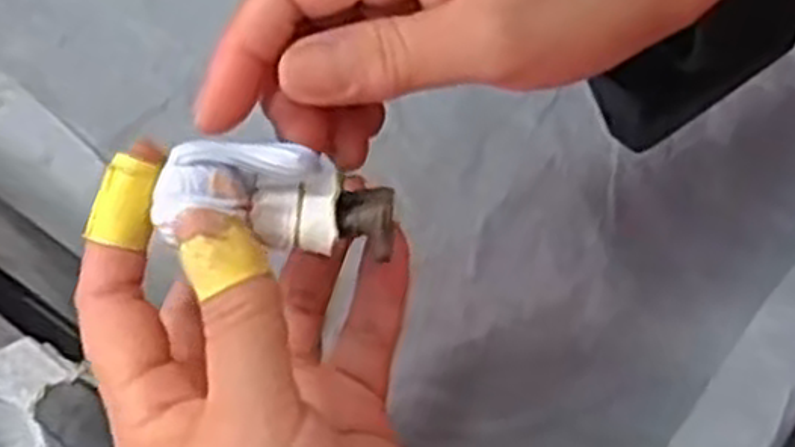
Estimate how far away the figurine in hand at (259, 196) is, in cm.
27.4
